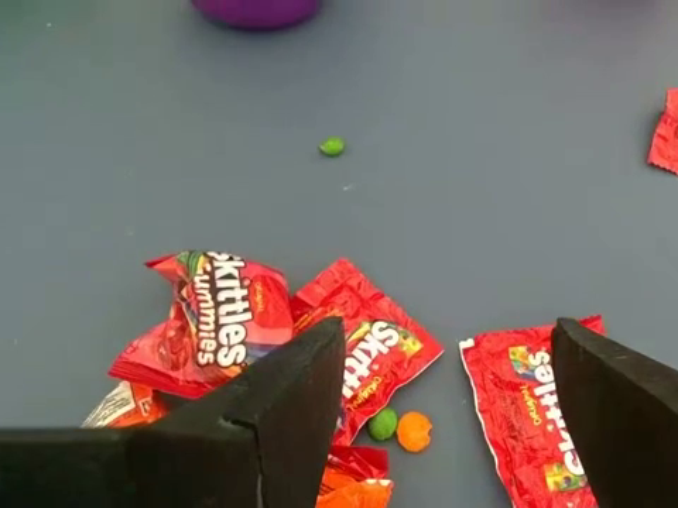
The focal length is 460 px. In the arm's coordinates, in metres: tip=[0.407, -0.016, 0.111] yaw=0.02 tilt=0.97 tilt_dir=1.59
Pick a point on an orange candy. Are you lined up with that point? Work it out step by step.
Orange candy: at (414, 425)
Where the gripper would land if it went straight down: (430, 443)
Error right in the picture ≈ -0.008 m
Error up in the picture ≈ 0.006 m
Picture right, in the arm's axes = (cos(yaw), sin(yaw)) = (cos(0.02), sin(0.02)) = (1.000, 0.020)
Picture up, in the arm's axes = (-sin(yaw), cos(yaw)) = (-0.020, 1.000)
Move = error right × picture right + error up × picture up = -0.008 × (1.000, 0.020) + 0.006 × (-0.020, 1.000) = (-0.008, 0.006) m
Target = tip + move = (0.407, -0.016) + (-0.008, 0.006) = (0.399, -0.010) m
Length of the move = √((-0.008)² + 0.006²) = 0.010 m
Lined up (within 0.02 m)? 0.010 < 0.02, so yes
